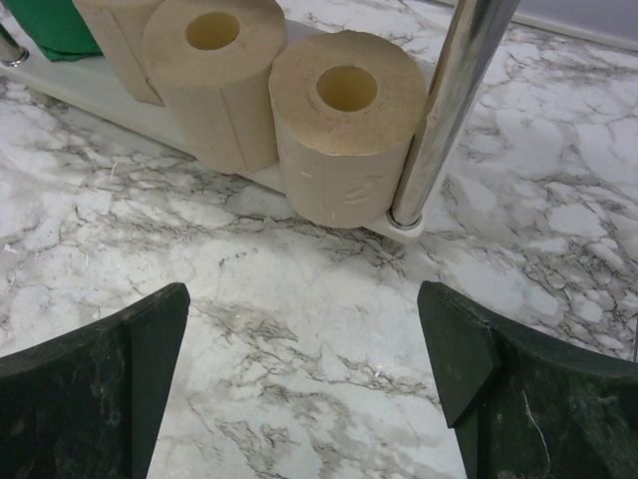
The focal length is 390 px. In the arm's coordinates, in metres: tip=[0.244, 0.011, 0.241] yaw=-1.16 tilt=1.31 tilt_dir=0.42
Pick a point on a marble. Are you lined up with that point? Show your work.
Marble: pixel (304, 373)
Going straight down, the gripper lands at: (317, 366)
Gap right in the picture ≈ -0.013 m
Gap up in the picture ≈ -0.006 m
Picture right, in the arm's axes = (cos(yaw), sin(yaw)) = (cos(-1.16), sin(-1.16)) = (0.399, -0.917)
Picture up, in the arm's axes = (-sin(yaw), cos(yaw)) = (0.917, 0.399)
Move = gap right * picture right + gap up * picture up = -0.013 * (0.399, -0.917) + (-0.006) * (0.917, 0.399) = (-0.011, 0.010) m
New position = tip + move = (0.244, 0.011) + (-0.011, 0.010) = (0.233, 0.021) m
Distance to move = sqrt((-0.011)^2 + 0.010^2) = 0.015 m
Lined up (within 0.02 m)? 0.015 < 0.02, so yes
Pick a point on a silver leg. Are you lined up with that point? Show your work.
Silver leg: pixel (479, 24)
Going straight down, the gripper lands at: (317, 366)
Gap right in the picture ≈ 0.075 m
Gap up in the picture ≈ 0.103 m
Picture right, in the arm's axes = (cos(yaw), sin(yaw)) = (cos(-1.16), sin(-1.16)) = (0.399, -0.917)
Picture up, in the arm's axes = (-sin(yaw), cos(yaw)) = (0.917, 0.399)
Move = gap right * picture right + gap up * picture up = 0.075 * (0.399, -0.917) + 0.103 * (0.917, 0.399) = (0.124, -0.028) m
New position = tip + move = (0.244, 0.011) + (0.124, -0.028) = (0.368, -0.017) m
Distance to move = sqrt(0.124^2 + (-0.028)^2) = 0.127 m
Lined up (within 0.02 m)? 0.127 >= 0.02, so no
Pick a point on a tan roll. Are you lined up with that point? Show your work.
Tan roll: pixel (211, 50)
Going straight down, the gripper lands at: (317, 366)
Gap right in the picture ≈ -0.070 m
Gap up in the picture ≈ 0.197 m
Picture right, in the arm's axes = (cos(yaw), sin(yaw)) = (cos(-1.16), sin(-1.16)) = (0.399, -0.917)
Picture up, in the arm's axes = (-sin(yaw), cos(yaw)) = (0.917, 0.399)
Move = gap right * picture right + gap up * picture up = -0.070 * (0.399, -0.917) + 0.197 * (0.917, 0.399) = (0.153, 0.143) m
New position = tip + move = (0.244, 0.011) + (0.153, 0.143) = (0.397, 0.154) m
Distance to move = sqrt(0.153^2 + 0.143^2) = 0.209 m
Lined up (within 0.02 m)? 0.209 >= 0.02, so no
